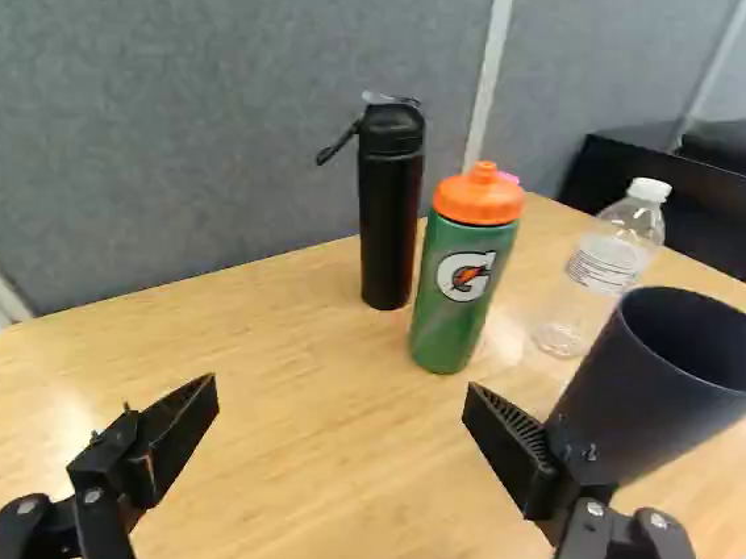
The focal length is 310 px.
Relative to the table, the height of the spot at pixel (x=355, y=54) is 284mm.
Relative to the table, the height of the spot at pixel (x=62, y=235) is 105mm.
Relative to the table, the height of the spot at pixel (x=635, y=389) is 141mm.
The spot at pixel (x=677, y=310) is 155mm above the table.
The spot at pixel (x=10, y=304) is 33mm above the table.
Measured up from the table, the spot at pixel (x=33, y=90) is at 278mm.
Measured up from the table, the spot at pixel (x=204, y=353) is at 0mm.
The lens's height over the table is 302mm.
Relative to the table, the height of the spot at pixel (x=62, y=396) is 0mm.
